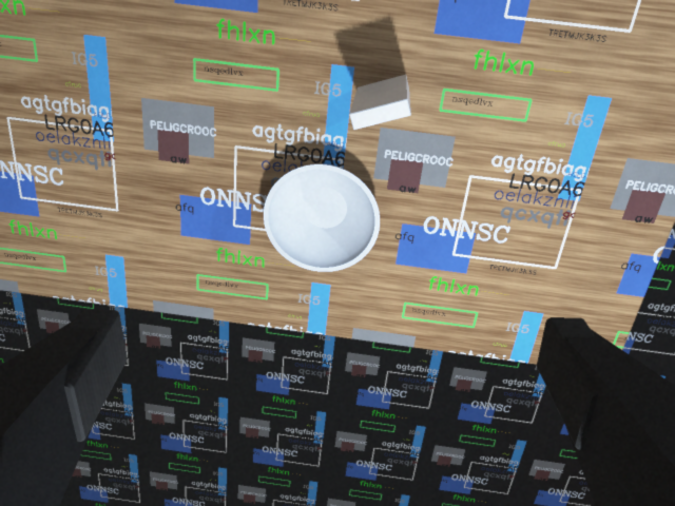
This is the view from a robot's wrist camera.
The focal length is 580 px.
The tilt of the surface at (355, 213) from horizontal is 36°.
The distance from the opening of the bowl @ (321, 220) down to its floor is 1.3 in.
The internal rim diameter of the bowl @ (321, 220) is 4.2 in.
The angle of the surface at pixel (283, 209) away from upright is 47°.
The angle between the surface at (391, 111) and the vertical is 90°.
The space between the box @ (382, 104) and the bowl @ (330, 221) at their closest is 2.3 in.
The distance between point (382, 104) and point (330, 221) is 7.2 in.
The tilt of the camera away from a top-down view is 28°.
